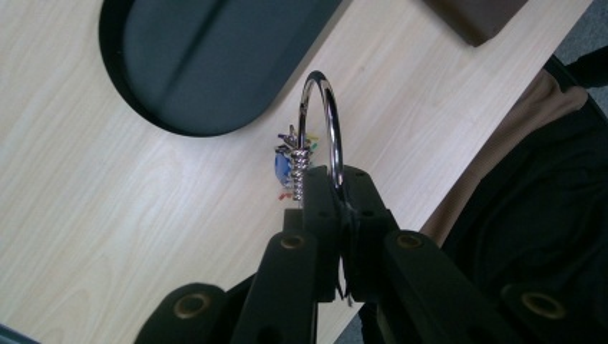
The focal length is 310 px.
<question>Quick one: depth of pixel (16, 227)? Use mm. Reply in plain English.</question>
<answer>Pixel (16, 227) appears at a camera distance of 291mm.</answer>
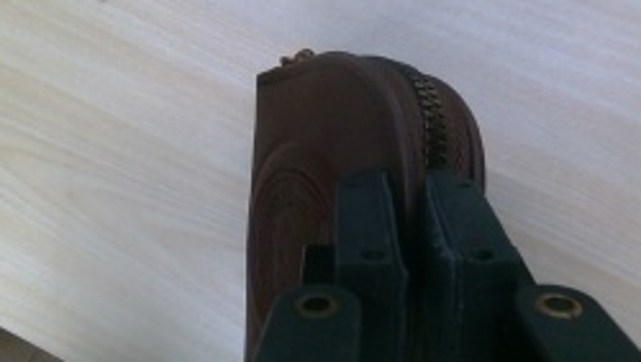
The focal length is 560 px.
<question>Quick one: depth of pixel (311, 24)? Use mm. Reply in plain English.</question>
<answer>Pixel (311, 24) appears at a camera distance of 213mm.</answer>
